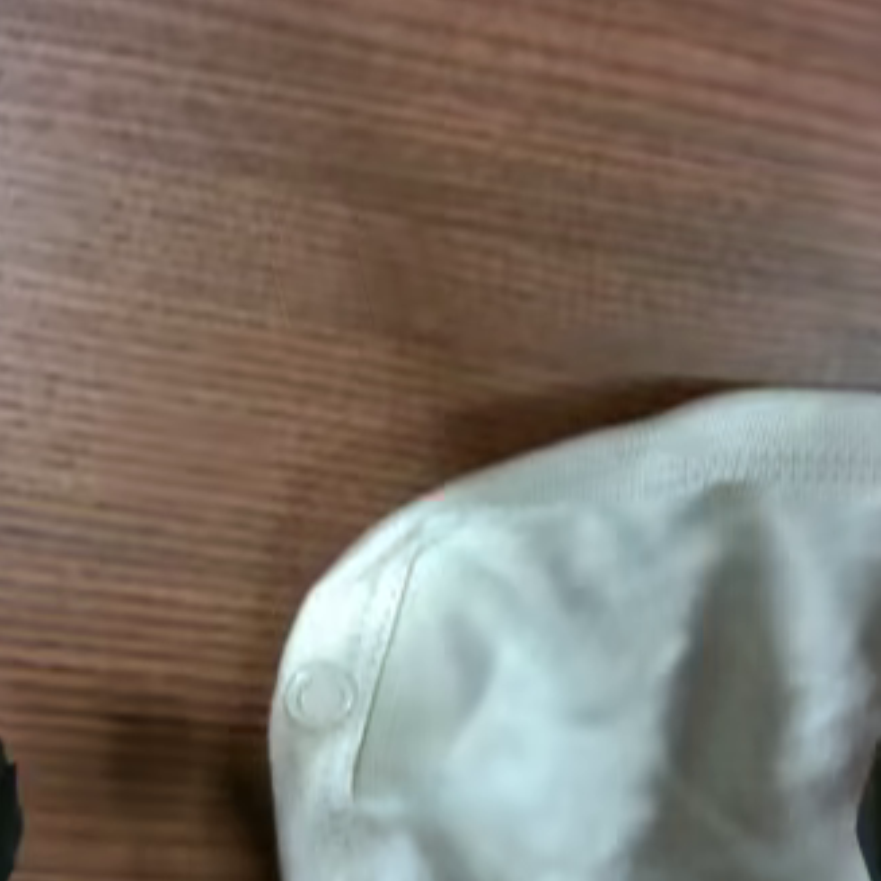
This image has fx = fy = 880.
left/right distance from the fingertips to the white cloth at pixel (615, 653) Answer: right: 1.0 inches
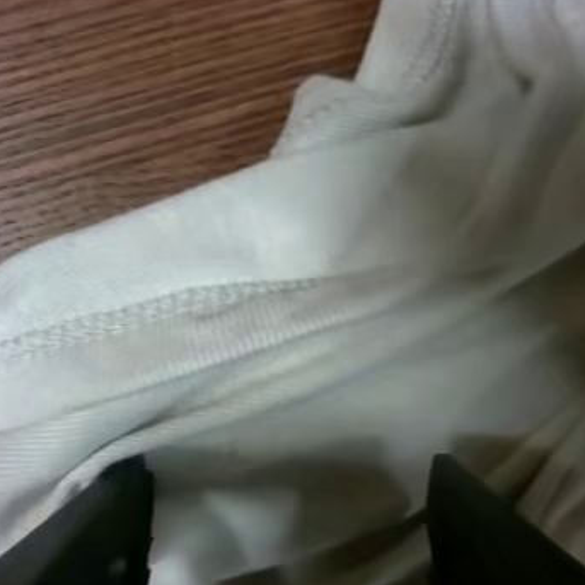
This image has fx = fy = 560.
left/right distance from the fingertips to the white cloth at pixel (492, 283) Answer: right: 1.6 inches
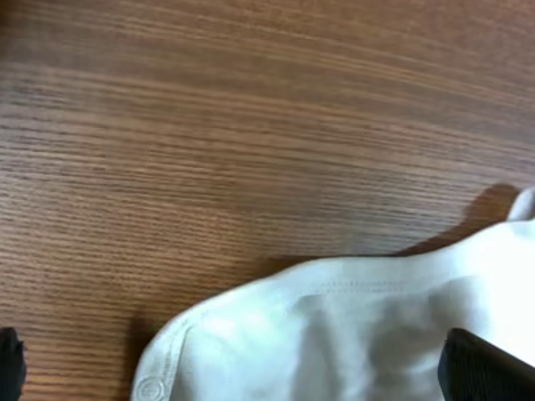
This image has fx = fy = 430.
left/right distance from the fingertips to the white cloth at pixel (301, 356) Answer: right: 1.0 inches
